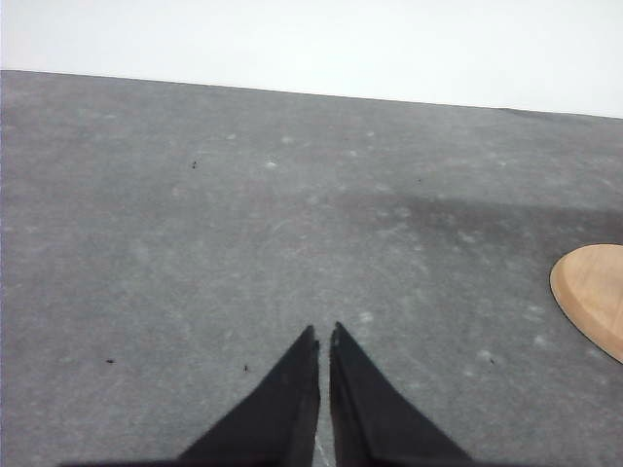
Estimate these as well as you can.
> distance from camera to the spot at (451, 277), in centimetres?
Depth: 34.1cm.
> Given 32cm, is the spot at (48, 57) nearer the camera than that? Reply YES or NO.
NO
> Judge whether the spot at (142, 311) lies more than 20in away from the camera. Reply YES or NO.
NO
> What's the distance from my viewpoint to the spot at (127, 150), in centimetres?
I'd estimate 46.9cm.
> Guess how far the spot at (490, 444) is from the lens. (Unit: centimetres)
It's 22.5cm away.
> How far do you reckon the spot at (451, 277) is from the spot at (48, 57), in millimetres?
About 668mm, straight-line.
